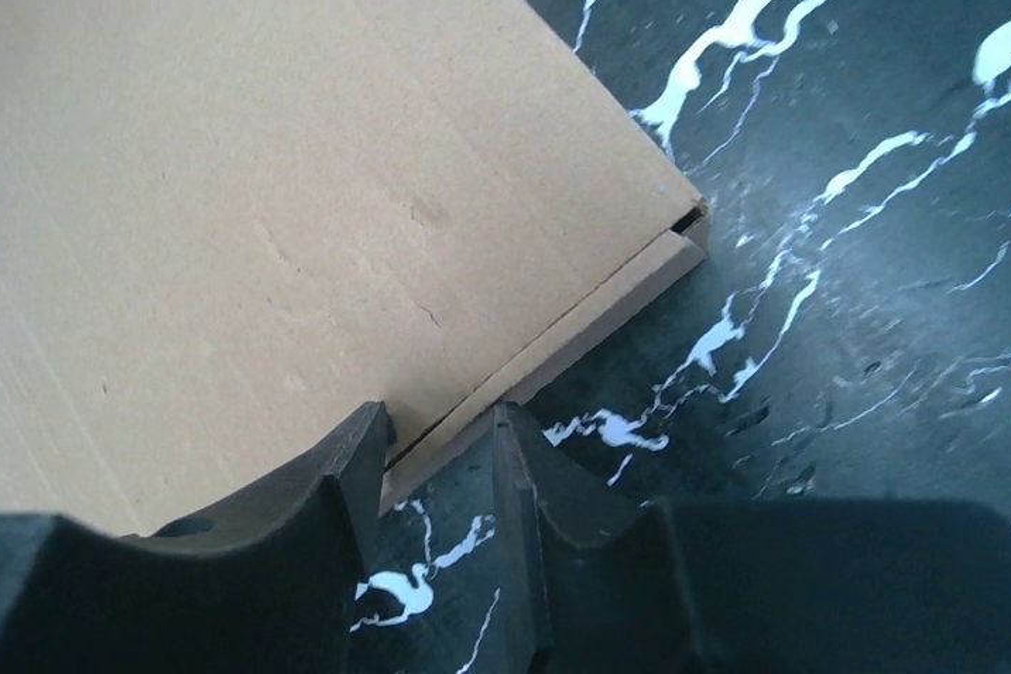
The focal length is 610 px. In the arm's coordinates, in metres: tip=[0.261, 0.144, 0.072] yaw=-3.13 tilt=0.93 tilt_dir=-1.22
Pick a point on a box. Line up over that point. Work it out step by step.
Box: pixel (247, 214)
Spot straight below the gripper: (434, 413)
Offset right in the image ≈ -0.056 m
Offset up in the image ≈ 0.053 m
Image right, in the arm's axes = (cos(yaw), sin(yaw)) = (cos(-3.13), sin(-3.13)) = (-1.000, -0.012)
Image up, in the arm's axes = (-sin(yaw), cos(yaw)) = (0.012, -1.000)
Move = offset right × image right + offset up × image up = -0.056 × (-1.000, -0.012) + 0.053 × (0.012, -1.000) = (0.057, -0.052) m
Target = tip + move = (0.261, 0.144) + (0.057, -0.052) = (0.318, 0.092) m
Distance to move = √(0.057² + (-0.052)²) = 0.077 m
Lined up to begin with (within 0.02 m)? 0.077 ≥ 0.02, so no
